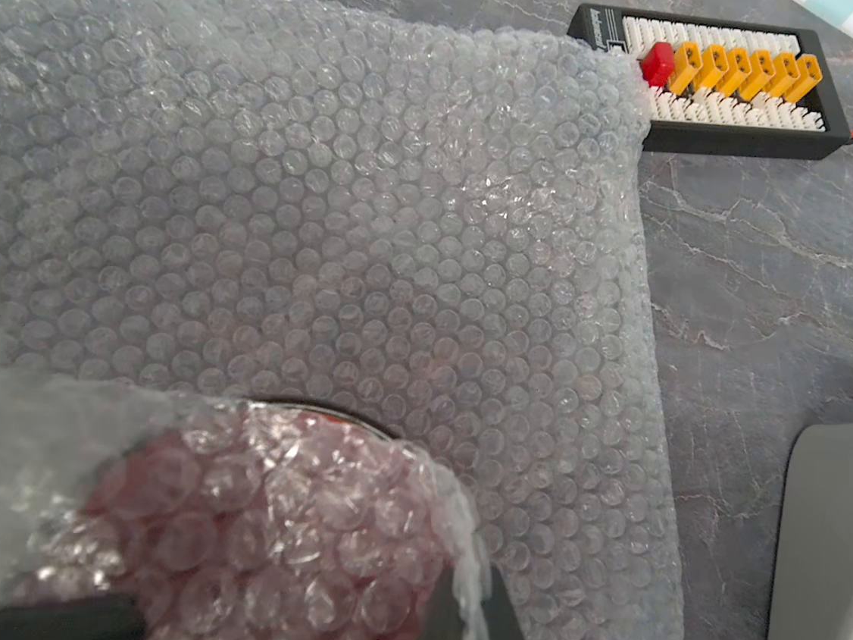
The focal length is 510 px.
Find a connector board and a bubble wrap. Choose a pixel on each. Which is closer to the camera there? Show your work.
Connector board: at (745, 97), depth: about 26.8 cm
Bubble wrap: at (235, 189), depth: about 18.1 cm
Depths: 18.1 < 26.8
Closer: bubble wrap
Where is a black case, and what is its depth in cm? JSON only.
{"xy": [594, 27], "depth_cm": 25.0}
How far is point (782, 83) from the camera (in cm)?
26.3
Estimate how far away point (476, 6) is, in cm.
26.3
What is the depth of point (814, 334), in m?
0.247
